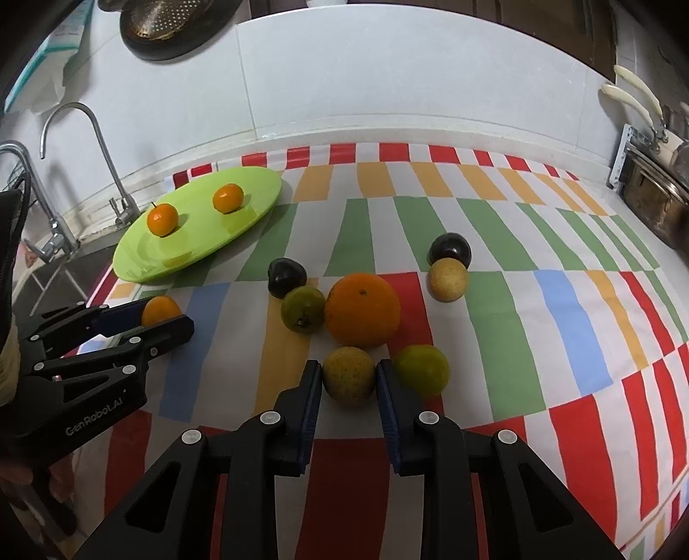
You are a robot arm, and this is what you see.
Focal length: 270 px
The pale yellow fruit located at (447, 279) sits 15.2 cm from the camera.
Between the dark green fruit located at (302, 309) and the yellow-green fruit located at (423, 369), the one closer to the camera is the yellow-green fruit.
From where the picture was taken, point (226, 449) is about 6.3 cm away.
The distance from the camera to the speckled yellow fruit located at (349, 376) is 11.1 cm.
